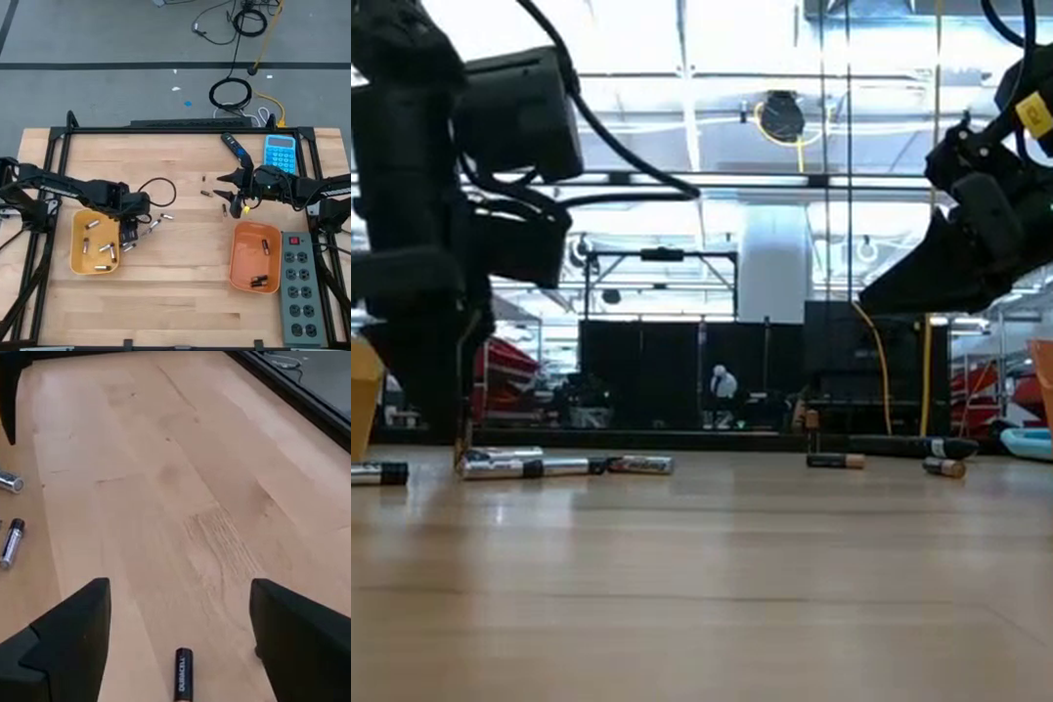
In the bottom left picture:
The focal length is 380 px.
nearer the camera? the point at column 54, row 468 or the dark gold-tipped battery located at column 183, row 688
dark gold-tipped battery located at column 183, row 688
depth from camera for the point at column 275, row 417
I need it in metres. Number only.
0.461
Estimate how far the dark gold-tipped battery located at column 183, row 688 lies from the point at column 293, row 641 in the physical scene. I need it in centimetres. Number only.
14.1
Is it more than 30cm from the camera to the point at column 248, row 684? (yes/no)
No.
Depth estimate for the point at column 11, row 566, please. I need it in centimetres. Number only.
26.6
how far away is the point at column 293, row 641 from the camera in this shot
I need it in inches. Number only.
3.2
